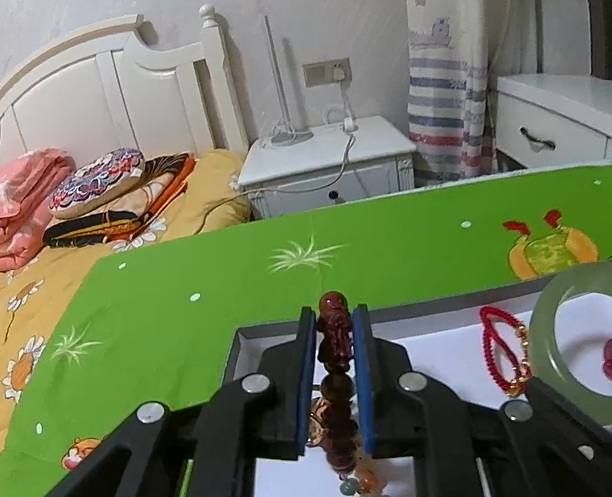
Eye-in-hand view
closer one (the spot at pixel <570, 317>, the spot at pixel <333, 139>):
The spot at pixel <570, 317>.
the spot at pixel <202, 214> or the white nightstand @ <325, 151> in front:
The spot at pixel <202, 214>.
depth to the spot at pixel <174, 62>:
41.7 inches.
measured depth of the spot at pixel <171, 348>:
10.3 inches.
